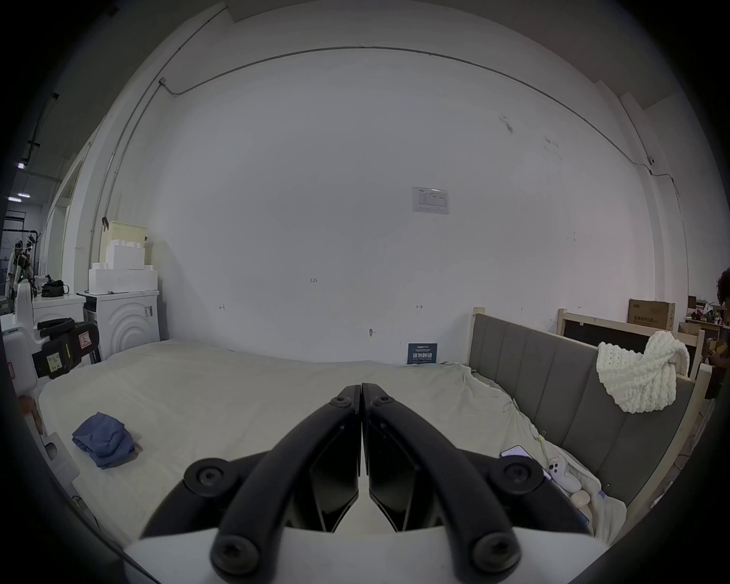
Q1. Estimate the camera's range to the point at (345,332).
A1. About 1.22 meters.

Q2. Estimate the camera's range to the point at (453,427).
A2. About 0.56 meters.

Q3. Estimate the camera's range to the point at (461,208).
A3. About 1.19 meters.

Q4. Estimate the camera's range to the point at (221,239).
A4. About 1.21 meters.

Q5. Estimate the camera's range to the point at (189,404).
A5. About 0.53 meters.

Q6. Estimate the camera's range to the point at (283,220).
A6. About 1.20 meters.

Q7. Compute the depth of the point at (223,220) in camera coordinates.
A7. 1.20 meters, roughly.

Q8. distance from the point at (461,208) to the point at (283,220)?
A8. The distance is about 1.09 meters.

